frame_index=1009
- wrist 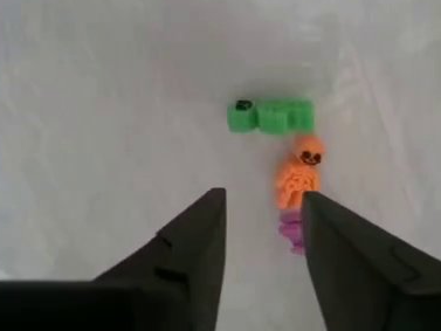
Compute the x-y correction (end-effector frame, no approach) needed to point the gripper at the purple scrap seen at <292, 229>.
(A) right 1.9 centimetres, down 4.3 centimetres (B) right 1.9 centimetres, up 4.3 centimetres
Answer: A
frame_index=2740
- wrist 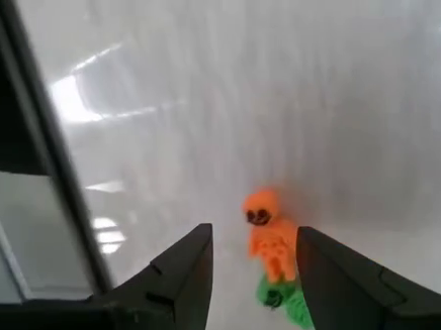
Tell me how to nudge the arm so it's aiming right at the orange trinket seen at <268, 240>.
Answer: right 0.6 centimetres, down 0.7 centimetres
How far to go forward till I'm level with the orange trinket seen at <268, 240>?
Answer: 1.0 centimetres
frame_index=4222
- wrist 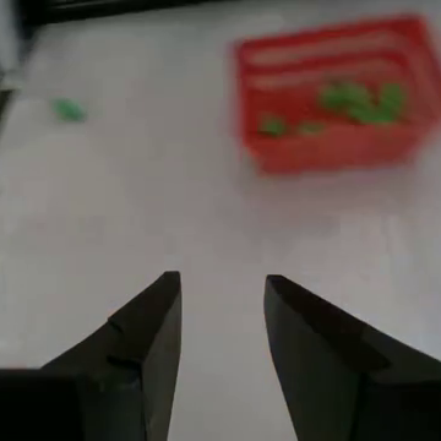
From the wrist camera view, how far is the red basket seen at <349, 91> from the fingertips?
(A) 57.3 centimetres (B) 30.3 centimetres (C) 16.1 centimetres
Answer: B
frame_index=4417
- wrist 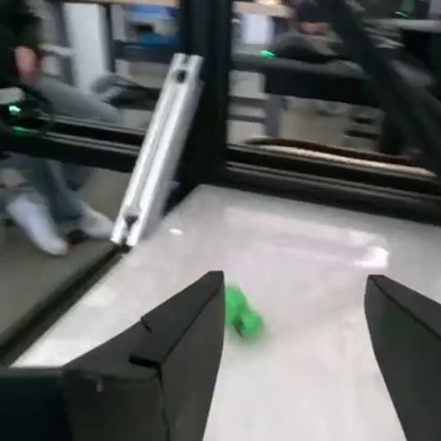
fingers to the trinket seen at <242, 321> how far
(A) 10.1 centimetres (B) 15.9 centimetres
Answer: A
